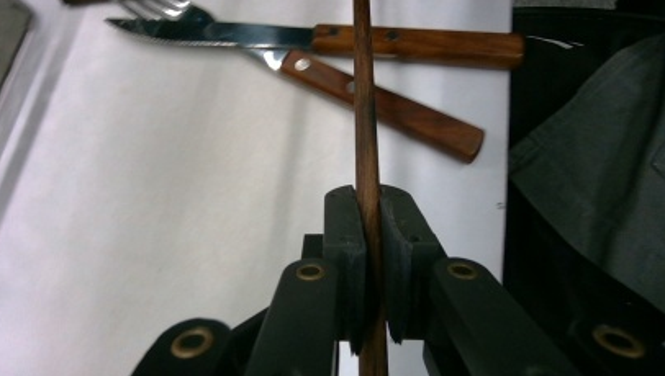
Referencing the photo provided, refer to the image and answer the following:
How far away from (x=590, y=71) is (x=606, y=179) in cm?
8.1

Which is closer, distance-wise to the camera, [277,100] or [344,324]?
[344,324]

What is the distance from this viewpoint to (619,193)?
0.202 metres

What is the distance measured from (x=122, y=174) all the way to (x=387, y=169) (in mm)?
123

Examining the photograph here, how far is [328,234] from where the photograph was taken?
0.273 ft

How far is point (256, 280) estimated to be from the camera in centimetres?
15.0

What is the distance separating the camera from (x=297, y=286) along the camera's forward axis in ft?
0.219

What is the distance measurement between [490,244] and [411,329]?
87 mm

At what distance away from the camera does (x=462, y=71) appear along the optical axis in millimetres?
170

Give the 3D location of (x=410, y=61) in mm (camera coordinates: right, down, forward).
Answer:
(38, -62, 173)

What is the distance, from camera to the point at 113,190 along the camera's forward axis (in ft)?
0.538

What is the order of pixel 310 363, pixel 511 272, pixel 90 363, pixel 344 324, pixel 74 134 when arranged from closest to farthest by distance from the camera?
pixel 310 363 < pixel 344 324 < pixel 90 363 < pixel 74 134 < pixel 511 272

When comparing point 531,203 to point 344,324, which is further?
point 531,203

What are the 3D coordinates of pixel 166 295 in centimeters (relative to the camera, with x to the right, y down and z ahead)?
(-7.0, 4.5, 15.0)

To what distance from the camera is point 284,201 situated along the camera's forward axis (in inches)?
6.26

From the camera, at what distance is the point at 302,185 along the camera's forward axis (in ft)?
0.527

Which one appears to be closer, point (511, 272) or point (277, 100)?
point (277, 100)

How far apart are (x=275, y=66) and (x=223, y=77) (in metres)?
0.028

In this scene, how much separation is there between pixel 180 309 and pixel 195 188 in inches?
2.07

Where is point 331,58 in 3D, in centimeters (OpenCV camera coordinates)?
(0.0, -6.3, 17.1)

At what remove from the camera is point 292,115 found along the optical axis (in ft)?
0.559

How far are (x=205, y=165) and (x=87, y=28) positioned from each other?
0.106 meters

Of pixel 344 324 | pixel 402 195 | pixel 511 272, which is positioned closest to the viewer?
pixel 344 324
